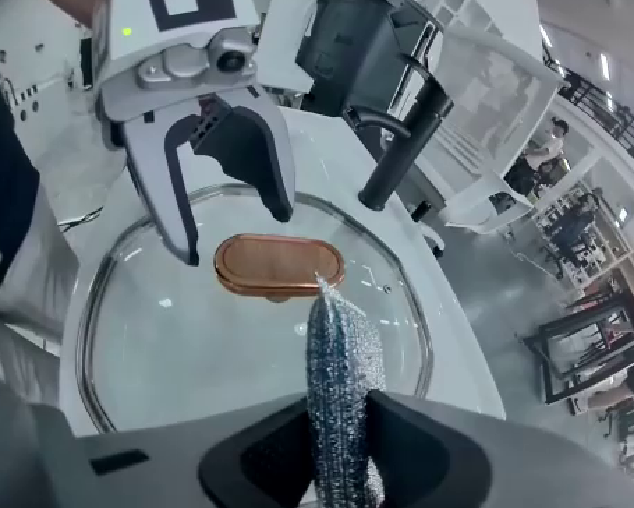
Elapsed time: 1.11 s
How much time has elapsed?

The elapsed time is 1.11 s.

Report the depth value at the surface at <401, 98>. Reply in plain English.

Close to 114.3 cm.

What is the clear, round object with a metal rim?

A glass pot lid

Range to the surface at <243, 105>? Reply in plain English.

The depth is 14.0 cm.

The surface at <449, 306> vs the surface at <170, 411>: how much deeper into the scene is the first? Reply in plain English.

Looks like 11.5 cm.

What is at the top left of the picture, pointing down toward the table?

Another robot gripper

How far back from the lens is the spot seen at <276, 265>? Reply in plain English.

Somewhere near 11.6 cm.

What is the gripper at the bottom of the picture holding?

It is holding a silvery, sparkly mesh scouring pad.

